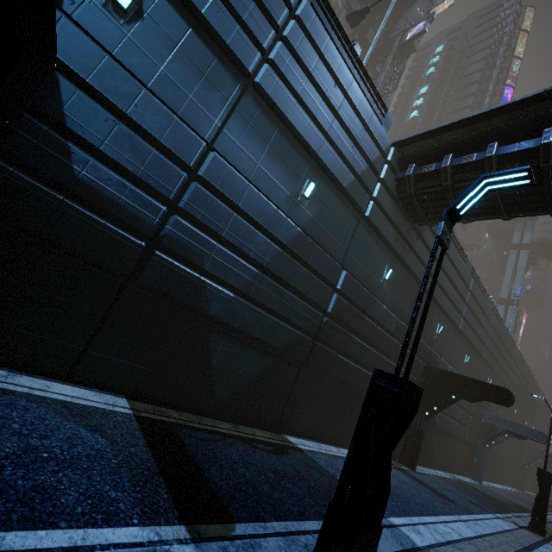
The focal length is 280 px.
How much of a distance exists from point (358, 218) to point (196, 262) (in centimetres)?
684

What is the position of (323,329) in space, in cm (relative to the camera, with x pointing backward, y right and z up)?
(-955, 166, -187)

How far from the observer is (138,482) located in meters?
3.48

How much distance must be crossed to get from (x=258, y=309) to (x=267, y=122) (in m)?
5.34

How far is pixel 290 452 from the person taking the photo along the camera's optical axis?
738 cm

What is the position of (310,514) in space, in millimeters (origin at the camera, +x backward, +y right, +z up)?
(-4656, 589, -4023)

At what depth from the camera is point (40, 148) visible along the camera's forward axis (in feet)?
15.7

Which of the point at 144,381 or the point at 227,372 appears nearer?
the point at 144,381

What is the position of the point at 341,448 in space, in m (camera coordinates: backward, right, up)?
(-10.77, 2.58, -6.72)

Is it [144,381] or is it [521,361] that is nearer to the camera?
[144,381]

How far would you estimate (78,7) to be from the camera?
16.9 feet

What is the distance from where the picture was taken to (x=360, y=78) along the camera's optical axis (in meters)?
10.7

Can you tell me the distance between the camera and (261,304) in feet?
25.9

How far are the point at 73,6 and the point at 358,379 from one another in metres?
12.9

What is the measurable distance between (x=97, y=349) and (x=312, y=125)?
845 cm

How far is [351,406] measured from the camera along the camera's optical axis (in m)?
11.2

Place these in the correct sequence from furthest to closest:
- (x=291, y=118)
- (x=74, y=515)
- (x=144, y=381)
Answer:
(x=291, y=118), (x=144, y=381), (x=74, y=515)

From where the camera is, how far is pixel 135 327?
19.9 ft

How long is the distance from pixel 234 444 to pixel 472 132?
12647 millimetres

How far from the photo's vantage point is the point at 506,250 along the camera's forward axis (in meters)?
53.5

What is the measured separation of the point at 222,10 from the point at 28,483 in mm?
9394

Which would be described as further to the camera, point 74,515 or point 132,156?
point 132,156

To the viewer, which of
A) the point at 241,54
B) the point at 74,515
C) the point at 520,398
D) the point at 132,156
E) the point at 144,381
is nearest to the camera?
the point at 74,515
